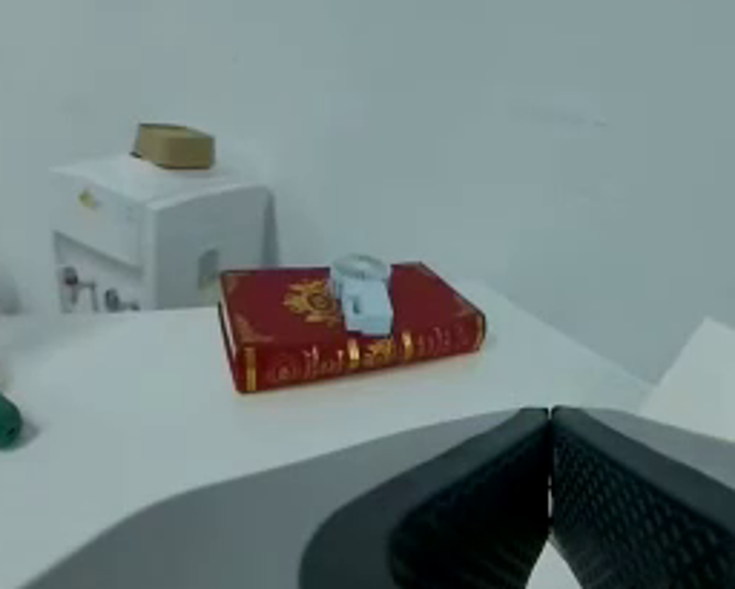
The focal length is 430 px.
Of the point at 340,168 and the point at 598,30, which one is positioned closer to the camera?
the point at 598,30

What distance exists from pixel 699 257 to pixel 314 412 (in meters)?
0.646

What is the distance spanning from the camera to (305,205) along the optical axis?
886 millimetres

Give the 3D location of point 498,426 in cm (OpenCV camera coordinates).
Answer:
(2.9, 3.3, 10.4)

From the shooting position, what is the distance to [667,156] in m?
0.564

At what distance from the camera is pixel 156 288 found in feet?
2.339

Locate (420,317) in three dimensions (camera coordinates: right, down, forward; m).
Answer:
(0.059, 0.027, 0.511)

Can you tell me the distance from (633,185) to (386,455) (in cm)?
69.6

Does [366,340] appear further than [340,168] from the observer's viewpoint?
No

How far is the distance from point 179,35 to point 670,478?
1.130m

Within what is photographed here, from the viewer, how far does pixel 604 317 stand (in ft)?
2.326

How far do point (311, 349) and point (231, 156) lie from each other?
0.629 meters

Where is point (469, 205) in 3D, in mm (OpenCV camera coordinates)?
(172, -154, 743)

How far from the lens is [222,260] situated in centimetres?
83.8

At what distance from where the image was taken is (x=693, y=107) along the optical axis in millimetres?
515

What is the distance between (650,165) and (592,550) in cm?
69.3

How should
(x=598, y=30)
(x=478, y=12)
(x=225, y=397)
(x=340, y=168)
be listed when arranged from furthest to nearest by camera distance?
(x=340, y=168) > (x=478, y=12) > (x=598, y=30) > (x=225, y=397)

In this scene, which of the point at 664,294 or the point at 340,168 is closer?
the point at 664,294

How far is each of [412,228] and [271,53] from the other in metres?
0.446

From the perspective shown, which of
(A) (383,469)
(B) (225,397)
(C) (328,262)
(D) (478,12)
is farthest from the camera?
(C) (328,262)

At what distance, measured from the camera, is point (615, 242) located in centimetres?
65.3

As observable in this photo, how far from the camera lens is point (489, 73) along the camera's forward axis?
647 millimetres

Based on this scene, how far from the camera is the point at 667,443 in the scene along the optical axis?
0.257 ft
